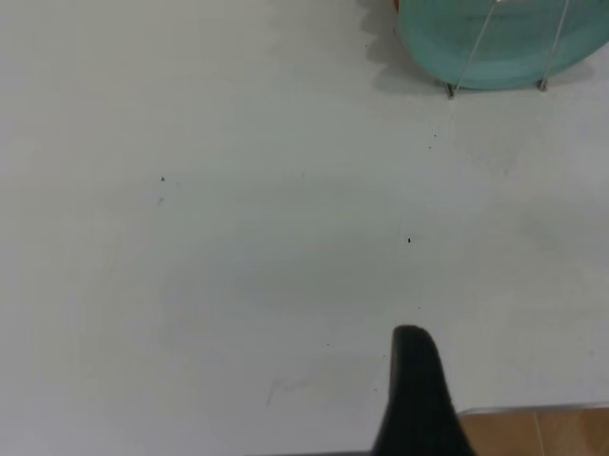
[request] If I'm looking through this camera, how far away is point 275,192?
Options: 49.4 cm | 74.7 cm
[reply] 49.4 cm
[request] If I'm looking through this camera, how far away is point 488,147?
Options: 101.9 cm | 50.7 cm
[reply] 50.7 cm
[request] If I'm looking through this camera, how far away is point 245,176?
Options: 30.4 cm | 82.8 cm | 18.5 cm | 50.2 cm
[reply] 50.2 cm
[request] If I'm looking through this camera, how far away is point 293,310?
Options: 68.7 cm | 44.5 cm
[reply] 44.5 cm
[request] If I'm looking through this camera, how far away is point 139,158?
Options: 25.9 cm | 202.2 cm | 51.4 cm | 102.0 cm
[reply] 51.4 cm
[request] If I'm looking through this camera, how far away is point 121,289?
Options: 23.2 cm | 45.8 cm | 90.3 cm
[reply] 45.8 cm
